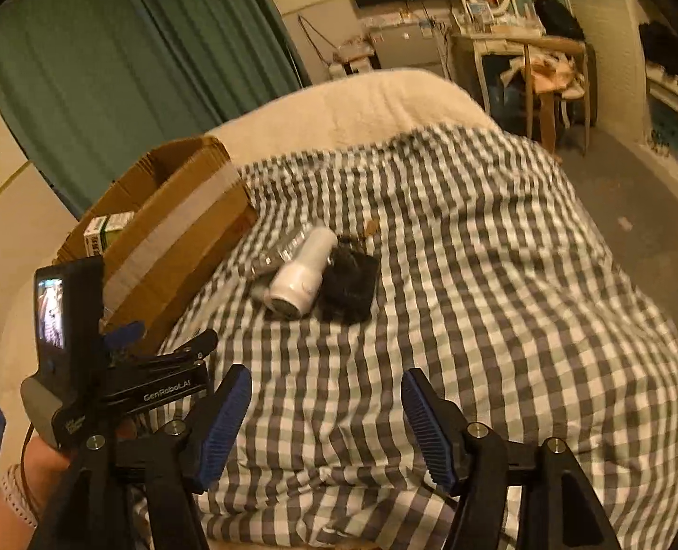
Operator: How far back from the lens is point x=368, y=355?
Robot: ~218 mm
Operator: What distance separates point x=295, y=113 from the camera?
Robot: ~527 mm
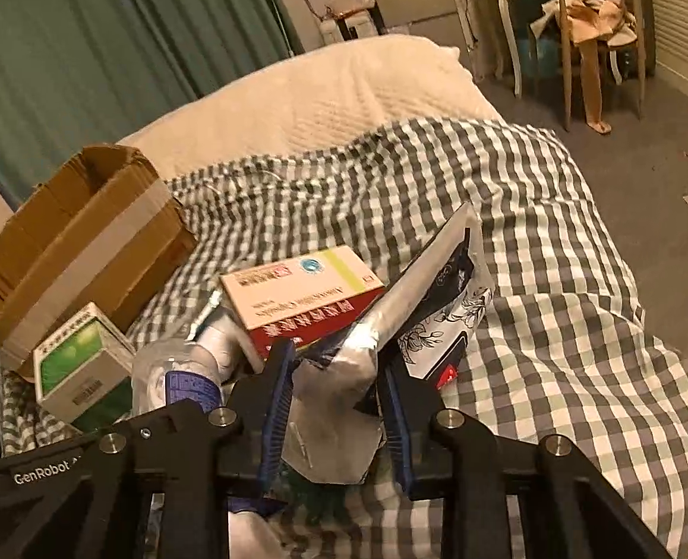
Operator: How far back from the lens is point x=622, y=149?
Robot: ~1126 mm
Operator: What distance separates point x=216, y=439 from the camera?
Robot: ~69 mm
